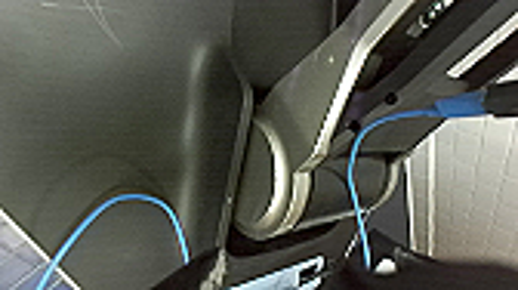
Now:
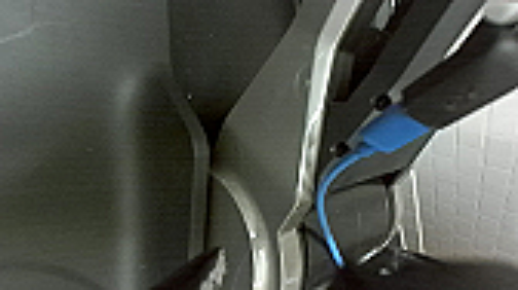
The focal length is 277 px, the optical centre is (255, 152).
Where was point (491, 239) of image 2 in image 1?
[503, 254]
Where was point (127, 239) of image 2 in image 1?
[186, 161]
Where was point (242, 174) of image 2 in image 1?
[274, 122]
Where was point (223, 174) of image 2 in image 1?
[262, 119]
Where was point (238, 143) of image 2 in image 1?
[275, 100]
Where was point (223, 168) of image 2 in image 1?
[263, 116]
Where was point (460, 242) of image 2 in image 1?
[471, 253]
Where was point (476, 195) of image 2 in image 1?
[492, 208]
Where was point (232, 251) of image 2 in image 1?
[260, 173]
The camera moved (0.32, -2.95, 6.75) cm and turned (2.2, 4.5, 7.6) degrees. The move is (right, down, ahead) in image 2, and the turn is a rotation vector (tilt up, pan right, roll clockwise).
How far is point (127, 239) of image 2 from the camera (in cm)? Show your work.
Same point in image 1: (186, 161)
Lens distortion: small
With the camera's turn undone = (186, 161) rotated by (-2.2, -4.5, -7.6) degrees = (165, 183)
Parallax in y = 183 - 239 = -56 px
Pixels from centre = 183 - 152 = 31 px
Depth = (focal length · move down - pixels from centre · move ahead) / parallax = (277 · (-2.95) - 31 · 6.75) / (-56) = (-817.15 - 209.25) / (-56) = -1026.4 / (-56) = 18.3 cm
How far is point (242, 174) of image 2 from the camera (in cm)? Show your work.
Same point in image 1: (274, 122)
Lens distortion: small
With the camera's turn undone = (274, 122) rotated by (-2.2, -4.5, -7.6) degrees = (249, 132)
Parallax in y = 132 - 174 = -42 px
Pixels from centre = 132 - 152 = -20 px
Depth = (focal length · move down - pixels from centre · move ahead) / parallax = (277 · (-2.95) - (-20) · 6.75) / (-42) = (-817.15 - (-135)) / (-42) = -682.15 / (-42) = 16.2 cm
